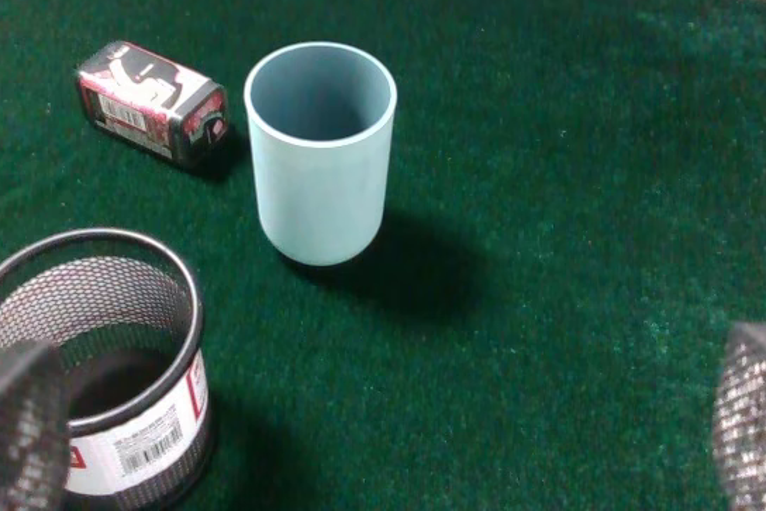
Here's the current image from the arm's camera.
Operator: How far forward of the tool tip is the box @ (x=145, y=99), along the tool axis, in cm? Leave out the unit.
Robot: 36.3
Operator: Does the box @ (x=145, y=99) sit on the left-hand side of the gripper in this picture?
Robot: Yes.
